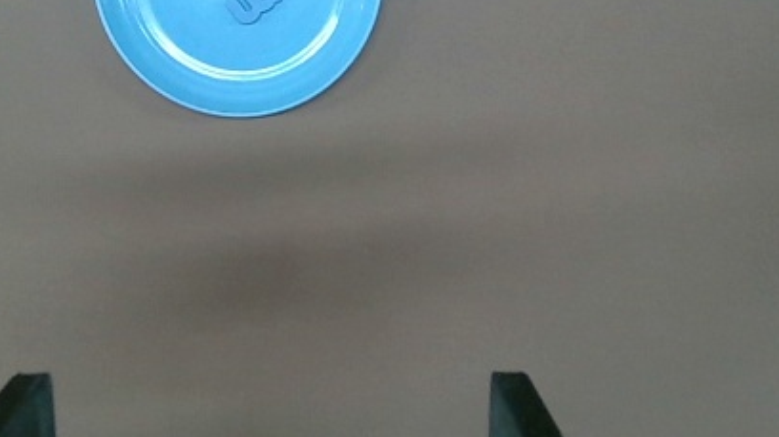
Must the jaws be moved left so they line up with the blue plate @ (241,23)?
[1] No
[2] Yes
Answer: [2] Yes
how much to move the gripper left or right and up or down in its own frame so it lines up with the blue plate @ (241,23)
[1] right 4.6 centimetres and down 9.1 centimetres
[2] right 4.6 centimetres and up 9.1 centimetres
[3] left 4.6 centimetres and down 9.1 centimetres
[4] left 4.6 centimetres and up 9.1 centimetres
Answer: [4] left 4.6 centimetres and up 9.1 centimetres
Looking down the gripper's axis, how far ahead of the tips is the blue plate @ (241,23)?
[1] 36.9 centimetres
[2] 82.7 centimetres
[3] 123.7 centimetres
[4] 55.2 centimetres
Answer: [1] 36.9 centimetres
